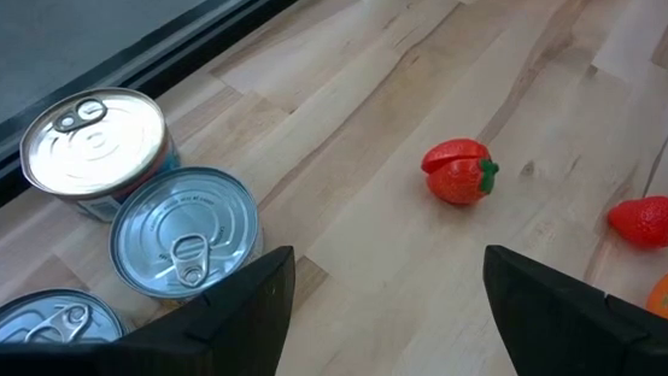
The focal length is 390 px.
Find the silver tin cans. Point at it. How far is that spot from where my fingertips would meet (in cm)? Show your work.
Where the fingertips would meet: pixel (392, 260), depth ≈ 11.0 cm
Silver tin cans: pixel (185, 227), depth ≈ 23.2 cm
Forward = object depth - fingertip depth = 23.2 - 11.0 = 12.2 cm
Right of the fingertips ≈ -11.3 cm
Down from the fingertips ≈ 0.2 cm
Total distance = sqrt(forward^2 + right^2 + down^2) = sqrt(12.2^2 + (-11.3)^2 + 0.2^2) = 16.6 cm
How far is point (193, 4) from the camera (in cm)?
37.7
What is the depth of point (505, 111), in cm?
33.7
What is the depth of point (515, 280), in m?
0.088
